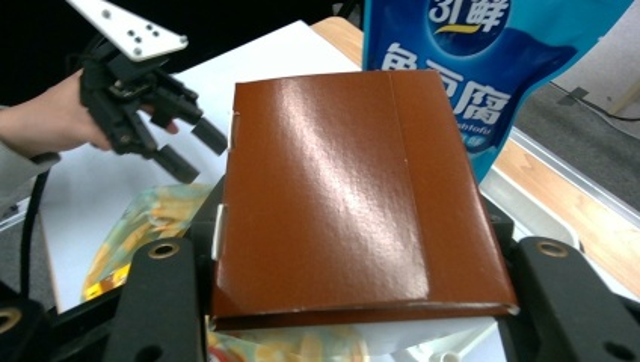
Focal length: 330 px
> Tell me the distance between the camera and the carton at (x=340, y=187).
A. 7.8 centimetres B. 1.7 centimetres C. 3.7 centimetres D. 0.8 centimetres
A. 7.8 centimetres
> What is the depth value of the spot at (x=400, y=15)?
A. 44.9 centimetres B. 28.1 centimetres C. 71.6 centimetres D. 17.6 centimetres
B. 28.1 centimetres
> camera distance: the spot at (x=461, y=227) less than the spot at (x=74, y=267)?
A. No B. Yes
B. Yes
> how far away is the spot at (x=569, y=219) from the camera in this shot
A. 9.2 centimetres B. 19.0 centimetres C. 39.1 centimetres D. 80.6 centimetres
C. 39.1 centimetres
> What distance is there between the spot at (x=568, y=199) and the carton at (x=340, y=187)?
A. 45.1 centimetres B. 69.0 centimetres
A. 45.1 centimetres
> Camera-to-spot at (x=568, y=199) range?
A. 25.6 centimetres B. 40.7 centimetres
B. 40.7 centimetres
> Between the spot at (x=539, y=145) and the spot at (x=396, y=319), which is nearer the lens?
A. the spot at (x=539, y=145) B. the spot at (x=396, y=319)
B. the spot at (x=396, y=319)
